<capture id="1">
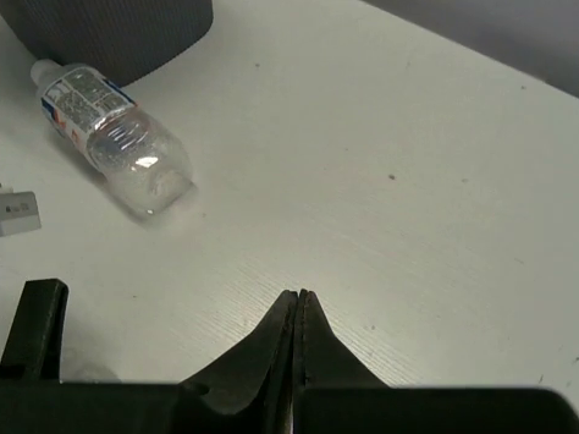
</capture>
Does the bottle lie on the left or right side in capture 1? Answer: left
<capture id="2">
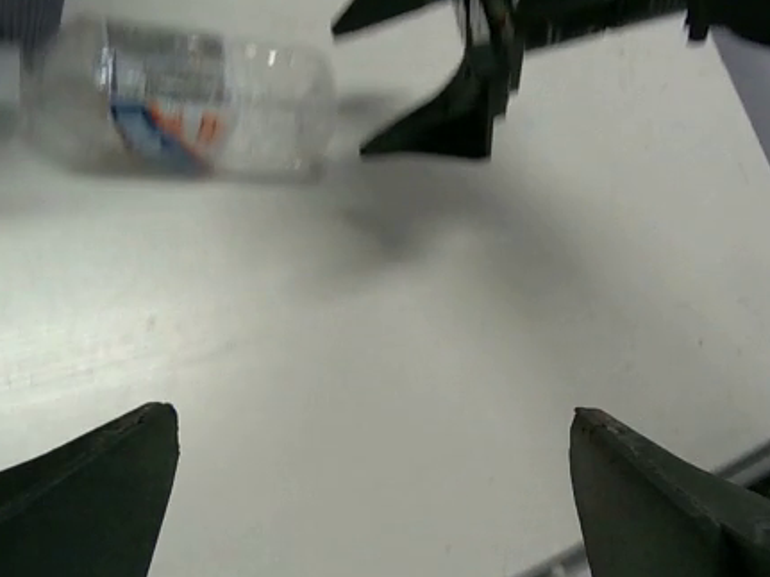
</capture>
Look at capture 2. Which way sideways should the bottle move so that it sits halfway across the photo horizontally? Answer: right
